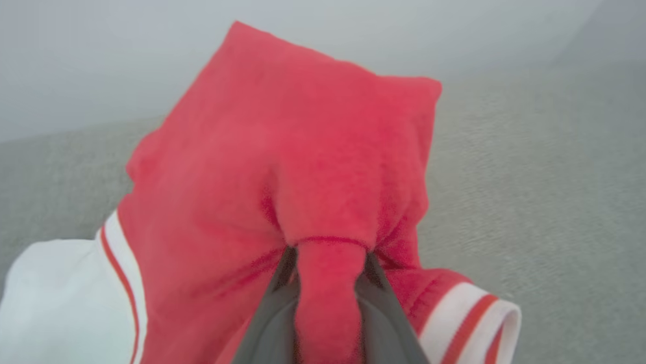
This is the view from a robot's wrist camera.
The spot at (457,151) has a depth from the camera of 28 centimeters.
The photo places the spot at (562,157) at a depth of 29 centimeters.
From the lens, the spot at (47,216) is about 21 centimeters away.
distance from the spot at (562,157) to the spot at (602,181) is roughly 4 centimeters
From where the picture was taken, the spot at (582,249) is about 23 centimeters away.
